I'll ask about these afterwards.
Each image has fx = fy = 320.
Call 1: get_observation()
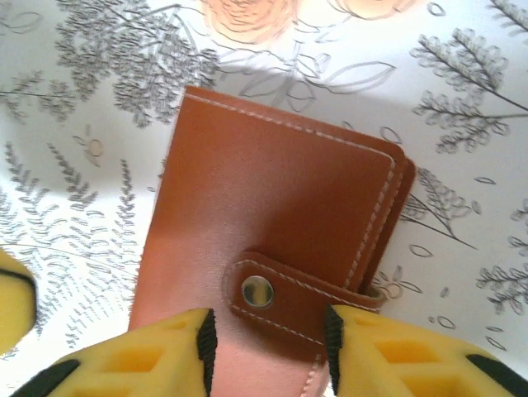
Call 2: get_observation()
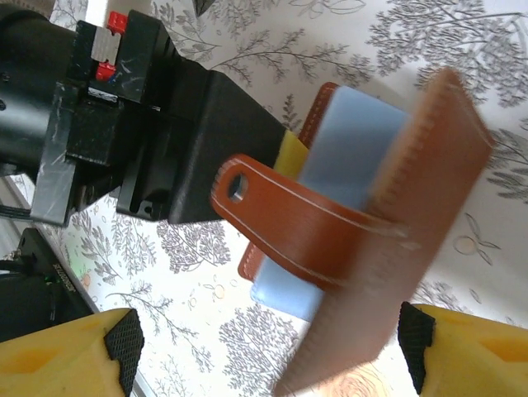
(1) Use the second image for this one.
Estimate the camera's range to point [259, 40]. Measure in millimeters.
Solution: 212 mm.
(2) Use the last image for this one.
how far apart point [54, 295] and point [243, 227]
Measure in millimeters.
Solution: 302 mm.
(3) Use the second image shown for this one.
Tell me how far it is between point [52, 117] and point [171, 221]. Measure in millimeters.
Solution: 51 mm.
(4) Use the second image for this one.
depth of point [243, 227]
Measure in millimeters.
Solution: 88 mm.
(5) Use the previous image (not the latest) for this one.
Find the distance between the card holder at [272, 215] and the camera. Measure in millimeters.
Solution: 96 mm.
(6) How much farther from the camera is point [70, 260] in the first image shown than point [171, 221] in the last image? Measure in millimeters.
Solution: 30 mm.
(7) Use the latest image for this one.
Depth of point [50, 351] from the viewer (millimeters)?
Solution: 69 mm.
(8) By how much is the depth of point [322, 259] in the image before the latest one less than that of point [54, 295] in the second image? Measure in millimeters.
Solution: 209 mm.
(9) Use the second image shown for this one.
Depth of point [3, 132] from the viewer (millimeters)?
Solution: 108 mm.
